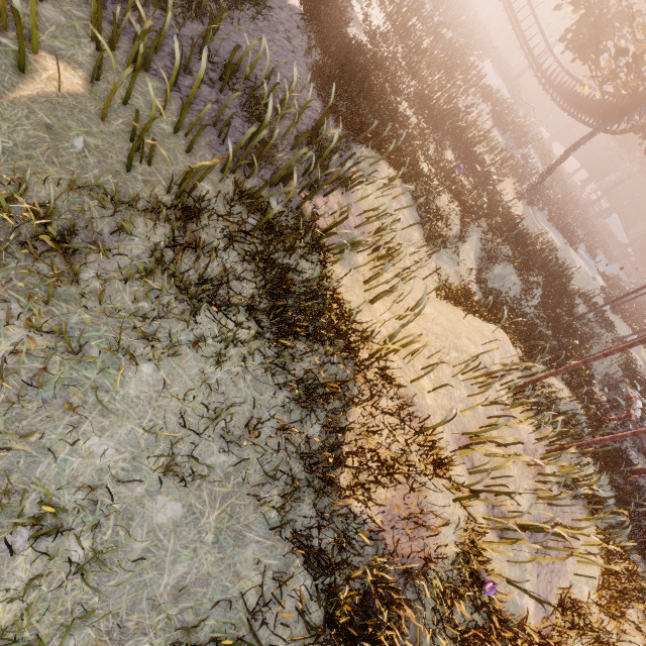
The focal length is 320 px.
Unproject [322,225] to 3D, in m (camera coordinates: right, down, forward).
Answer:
(-0.01, -2.26, 7.48)

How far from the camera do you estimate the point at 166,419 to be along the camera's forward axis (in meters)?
3.91

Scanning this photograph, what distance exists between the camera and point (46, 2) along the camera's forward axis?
4812 mm

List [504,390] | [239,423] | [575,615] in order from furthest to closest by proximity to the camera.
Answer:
[504,390] > [575,615] > [239,423]

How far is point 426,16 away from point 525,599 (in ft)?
106

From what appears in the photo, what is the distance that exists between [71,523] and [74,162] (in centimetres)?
419

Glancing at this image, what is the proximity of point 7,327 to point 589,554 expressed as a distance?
13204 mm

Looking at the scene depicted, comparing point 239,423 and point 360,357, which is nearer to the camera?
point 239,423

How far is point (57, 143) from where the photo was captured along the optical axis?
13.5 feet

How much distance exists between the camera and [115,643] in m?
2.94

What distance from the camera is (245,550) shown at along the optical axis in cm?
395

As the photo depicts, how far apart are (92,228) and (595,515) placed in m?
15.3

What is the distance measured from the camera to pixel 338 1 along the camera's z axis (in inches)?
513

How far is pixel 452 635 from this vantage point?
561cm

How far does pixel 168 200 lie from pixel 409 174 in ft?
32.4

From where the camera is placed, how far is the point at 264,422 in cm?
511

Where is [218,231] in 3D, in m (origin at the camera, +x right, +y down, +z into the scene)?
(-1.69, -1.48, 5.23)

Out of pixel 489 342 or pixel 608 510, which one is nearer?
pixel 489 342

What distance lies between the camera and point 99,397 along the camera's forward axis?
3.41 metres

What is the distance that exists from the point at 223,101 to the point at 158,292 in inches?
197

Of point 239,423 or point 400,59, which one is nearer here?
point 239,423

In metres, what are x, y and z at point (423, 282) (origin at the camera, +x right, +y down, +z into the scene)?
(3.71, -1.51, 11.92)

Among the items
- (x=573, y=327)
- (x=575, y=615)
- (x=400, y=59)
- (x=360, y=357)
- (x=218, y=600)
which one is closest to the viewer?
(x=218, y=600)
